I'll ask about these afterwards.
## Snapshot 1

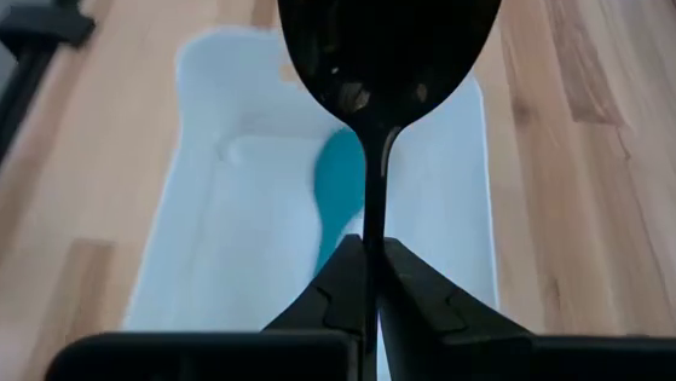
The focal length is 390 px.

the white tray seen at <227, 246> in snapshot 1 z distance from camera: 21.9 centimeters
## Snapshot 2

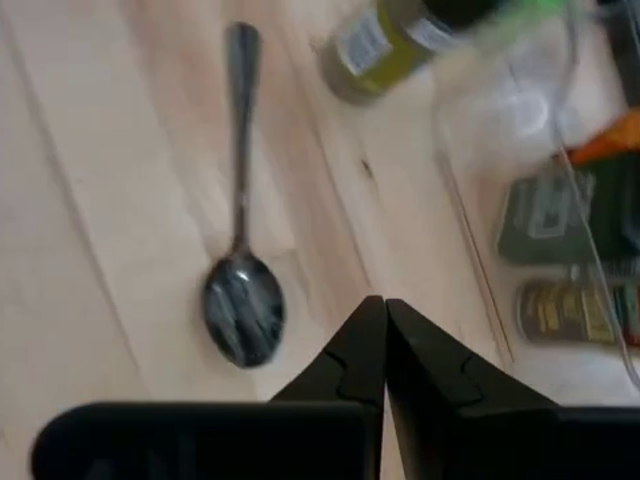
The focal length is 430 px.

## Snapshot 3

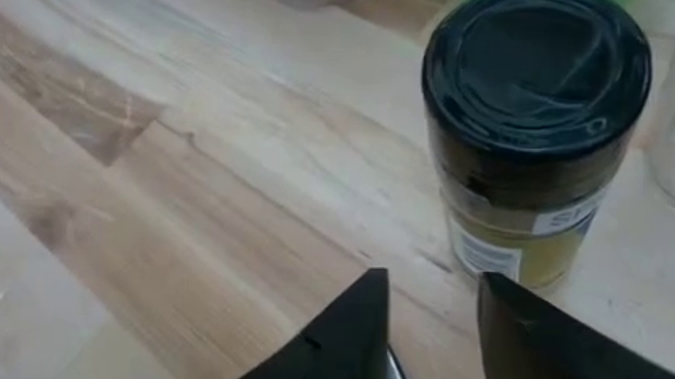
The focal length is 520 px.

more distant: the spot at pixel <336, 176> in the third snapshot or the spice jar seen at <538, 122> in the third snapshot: the spot at pixel <336, 176> in the third snapshot
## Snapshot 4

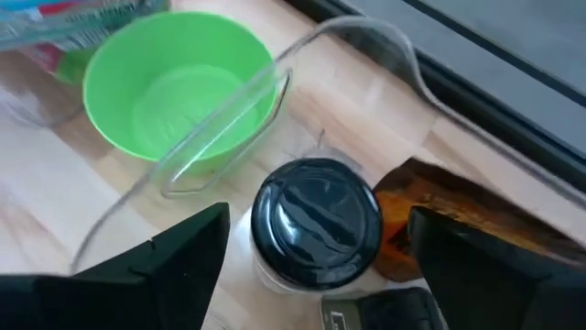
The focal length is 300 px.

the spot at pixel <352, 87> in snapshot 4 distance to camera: 26.1 centimeters
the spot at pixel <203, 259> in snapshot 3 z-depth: 22.3 centimeters
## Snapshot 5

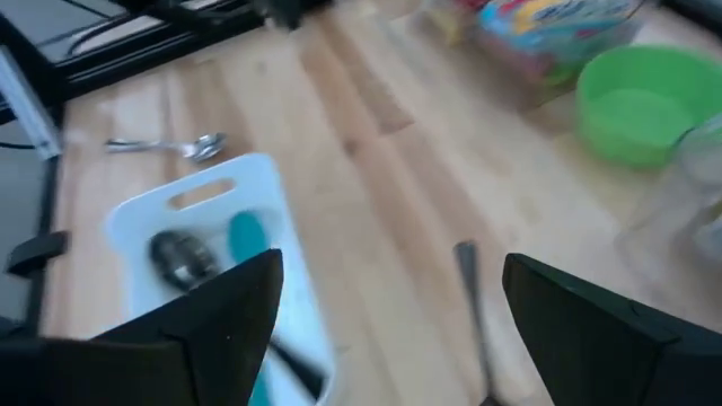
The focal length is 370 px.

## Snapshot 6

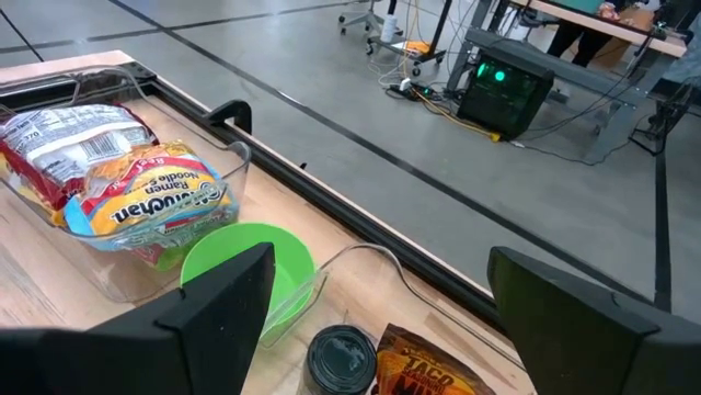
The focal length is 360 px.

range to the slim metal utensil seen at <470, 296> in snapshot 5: 28.8 centimeters
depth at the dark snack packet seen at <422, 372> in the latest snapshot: 25.3 centimeters
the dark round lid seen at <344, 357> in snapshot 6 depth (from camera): 22.1 centimeters
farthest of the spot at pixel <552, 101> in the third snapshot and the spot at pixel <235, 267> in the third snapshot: the spot at pixel <235, 267> in the third snapshot
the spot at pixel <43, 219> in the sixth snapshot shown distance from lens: 37.4 centimeters
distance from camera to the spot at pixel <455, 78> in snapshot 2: 29.1 centimeters
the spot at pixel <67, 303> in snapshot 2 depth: 18.3 centimeters
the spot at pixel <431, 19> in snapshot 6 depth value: 346.5 centimeters
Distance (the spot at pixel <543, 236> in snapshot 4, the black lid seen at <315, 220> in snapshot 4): 7.9 centimeters
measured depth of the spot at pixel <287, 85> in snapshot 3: 25.3 centimeters
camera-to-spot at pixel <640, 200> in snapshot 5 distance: 30.6 centimeters
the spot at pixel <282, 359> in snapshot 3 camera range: 6.7 centimeters
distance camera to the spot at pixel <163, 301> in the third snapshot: 21.9 centimeters
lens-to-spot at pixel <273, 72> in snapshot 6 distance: 282.9 centimeters
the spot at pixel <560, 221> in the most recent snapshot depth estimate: 207.3 centimeters
